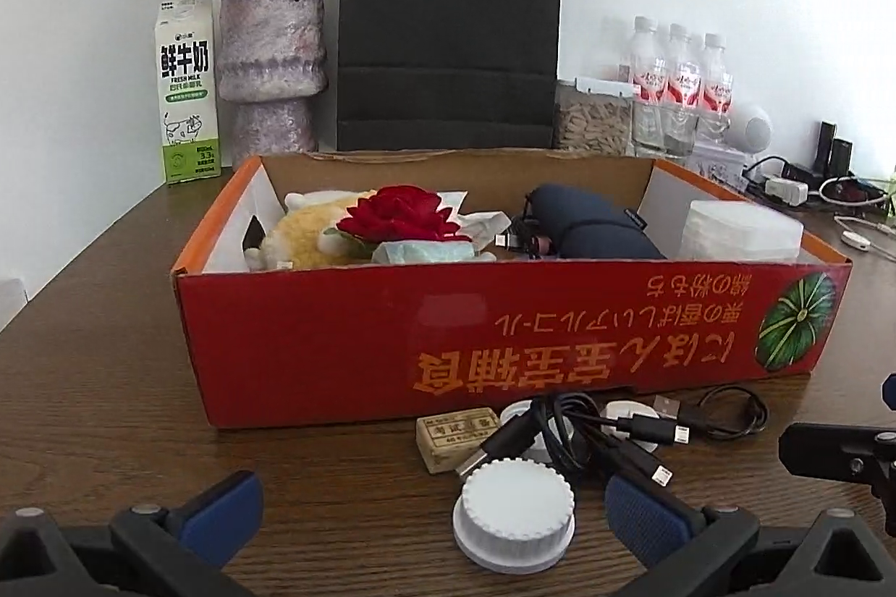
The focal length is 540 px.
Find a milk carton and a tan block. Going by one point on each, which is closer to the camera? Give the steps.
Milk carton: at (190, 94), depth ≈ 54.3 cm
Tan block: at (457, 436), depth ≈ 19.8 cm
Compare the depths: 19.8 < 54.3
Closer to the camera: tan block
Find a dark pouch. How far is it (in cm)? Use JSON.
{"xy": [585, 221], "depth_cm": 31.4}
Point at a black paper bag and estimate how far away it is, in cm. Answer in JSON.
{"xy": [449, 31], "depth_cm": 53.5}
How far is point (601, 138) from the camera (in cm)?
61.4
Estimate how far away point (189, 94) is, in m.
0.542
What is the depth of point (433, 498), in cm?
18.7
